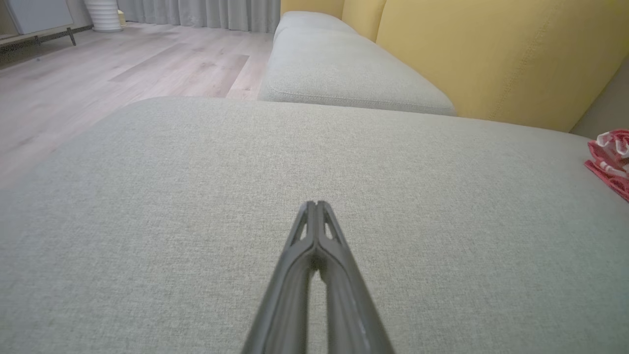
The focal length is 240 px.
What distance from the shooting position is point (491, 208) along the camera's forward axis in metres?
0.26

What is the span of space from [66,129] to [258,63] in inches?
56.64

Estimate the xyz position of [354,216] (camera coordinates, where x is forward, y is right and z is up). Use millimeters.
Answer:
(229, 38, -28)

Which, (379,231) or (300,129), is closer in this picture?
(379,231)

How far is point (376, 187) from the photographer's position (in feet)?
0.86

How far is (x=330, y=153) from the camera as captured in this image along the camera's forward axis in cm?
30.3

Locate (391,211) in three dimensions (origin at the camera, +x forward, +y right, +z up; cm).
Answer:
(23.8, 7.6, -2.4)

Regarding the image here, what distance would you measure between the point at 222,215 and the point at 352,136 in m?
0.21

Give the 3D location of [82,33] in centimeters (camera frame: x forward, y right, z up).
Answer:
(229.7, -236.7, 157.6)

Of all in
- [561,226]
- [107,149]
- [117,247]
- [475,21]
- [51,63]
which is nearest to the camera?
[117,247]

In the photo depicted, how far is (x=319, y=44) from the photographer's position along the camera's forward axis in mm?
955

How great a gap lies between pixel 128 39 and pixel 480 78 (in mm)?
3024

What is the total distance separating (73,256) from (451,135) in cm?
47.1

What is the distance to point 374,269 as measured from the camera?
19.4cm

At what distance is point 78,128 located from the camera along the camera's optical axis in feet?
3.19

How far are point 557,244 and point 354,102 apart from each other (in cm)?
49.4

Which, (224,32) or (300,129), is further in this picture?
(224,32)

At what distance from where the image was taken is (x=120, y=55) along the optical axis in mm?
1814

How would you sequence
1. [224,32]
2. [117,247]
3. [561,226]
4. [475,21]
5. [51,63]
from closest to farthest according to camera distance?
[117,247] → [561,226] → [475,21] → [51,63] → [224,32]

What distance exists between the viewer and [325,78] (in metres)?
0.65

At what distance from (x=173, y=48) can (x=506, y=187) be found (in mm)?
2660

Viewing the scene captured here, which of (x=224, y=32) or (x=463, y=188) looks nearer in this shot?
(x=463, y=188)

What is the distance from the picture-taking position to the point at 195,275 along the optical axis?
0.18m
